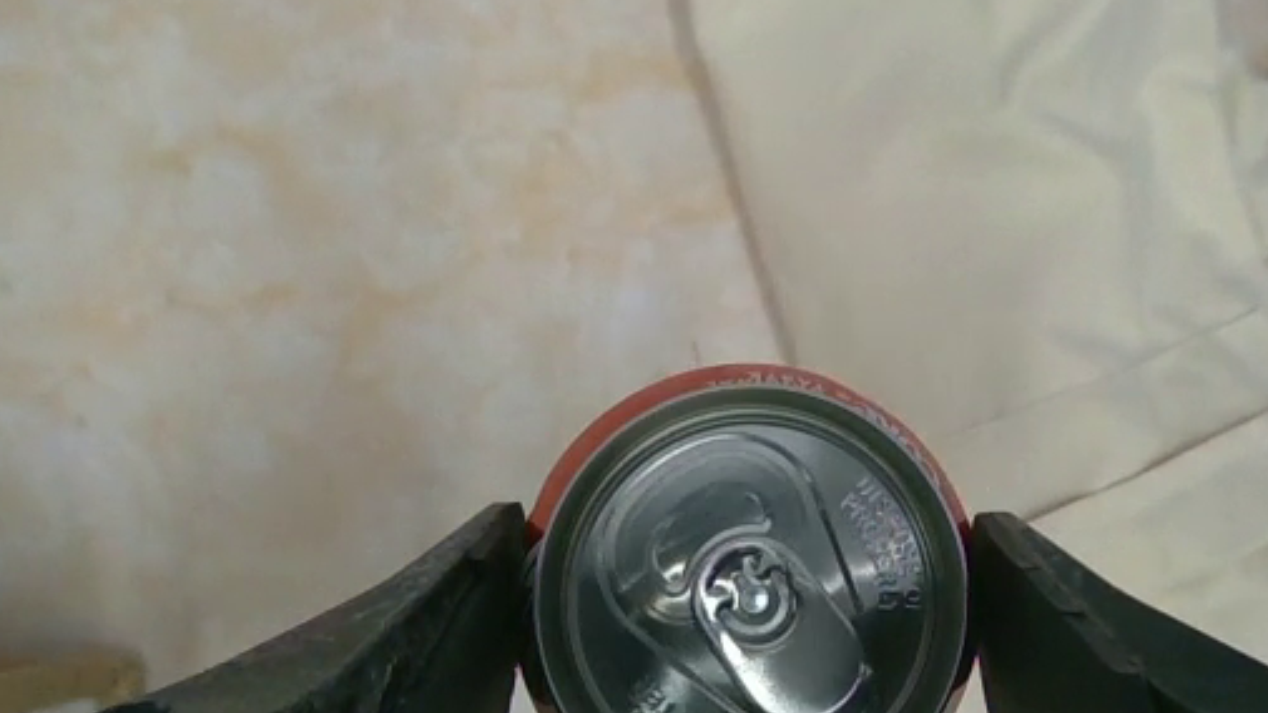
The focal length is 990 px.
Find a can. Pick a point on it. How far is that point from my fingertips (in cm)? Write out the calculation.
Where the fingertips would meet: at (760, 533), depth ~ 14.9 cm
Can: at (749, 654), depth ~ 12.5 cm
Ahead = object depth - fingertip depth = 12.5 - 14.9 = -2.4 cm
Right of the fingertips ~ -0.1 cm
Down from the fingertips ~ 1.2 cm
Straight-line distance = sqrt(ahead**2 + right**2 + down**2) = sqrt((-2.4)**2 + (-0.1)**2 + 1.2**2) = 2.7 cm
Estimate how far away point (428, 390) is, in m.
0.318
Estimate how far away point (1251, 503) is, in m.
0.302
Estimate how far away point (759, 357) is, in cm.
33.2
